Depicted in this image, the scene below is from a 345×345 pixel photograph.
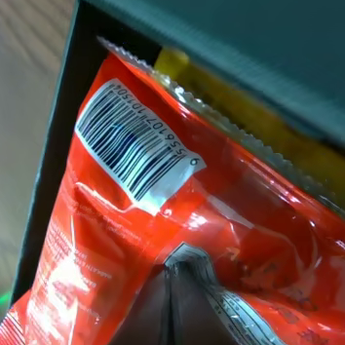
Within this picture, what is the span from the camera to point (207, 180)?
0.086 metres

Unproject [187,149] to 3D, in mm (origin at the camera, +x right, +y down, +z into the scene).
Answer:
(4, -6, 88)

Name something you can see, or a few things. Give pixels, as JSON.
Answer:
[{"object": "yellow packet", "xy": [326, 162]}]

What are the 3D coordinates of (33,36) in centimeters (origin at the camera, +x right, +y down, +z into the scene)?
(-10.7, -10.4, 23.9)

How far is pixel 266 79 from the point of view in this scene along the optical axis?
6.3 centimetres

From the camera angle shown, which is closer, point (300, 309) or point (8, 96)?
point (300, 309)

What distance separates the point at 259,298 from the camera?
0.284 feet

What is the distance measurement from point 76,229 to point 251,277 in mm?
55

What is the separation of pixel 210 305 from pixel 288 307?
30 millimetres

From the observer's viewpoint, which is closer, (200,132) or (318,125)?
(318,125)

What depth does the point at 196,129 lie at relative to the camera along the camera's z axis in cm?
8.9

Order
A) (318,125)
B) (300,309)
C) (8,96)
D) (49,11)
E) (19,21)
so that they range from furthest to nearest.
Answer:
(8,96) > (19,21) > (49,11) > (300,309) > (318,125)

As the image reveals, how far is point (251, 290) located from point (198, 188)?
0.032 metres

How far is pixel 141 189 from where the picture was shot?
0.297ft

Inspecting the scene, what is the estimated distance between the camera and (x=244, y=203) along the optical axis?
0.085m

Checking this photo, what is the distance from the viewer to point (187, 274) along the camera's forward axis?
0.083 m

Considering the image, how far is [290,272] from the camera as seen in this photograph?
0.276ft
